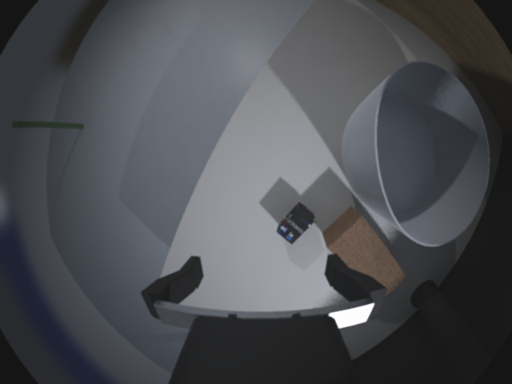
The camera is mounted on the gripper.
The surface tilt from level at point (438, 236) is 90 deg.
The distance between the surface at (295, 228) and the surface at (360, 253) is 5 inches.
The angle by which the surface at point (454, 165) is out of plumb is 1 deg.
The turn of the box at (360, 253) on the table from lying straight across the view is 44 deg.
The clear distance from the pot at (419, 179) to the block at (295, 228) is 3 inches.
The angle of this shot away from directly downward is 15 deg.
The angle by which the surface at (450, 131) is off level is 89 deg.
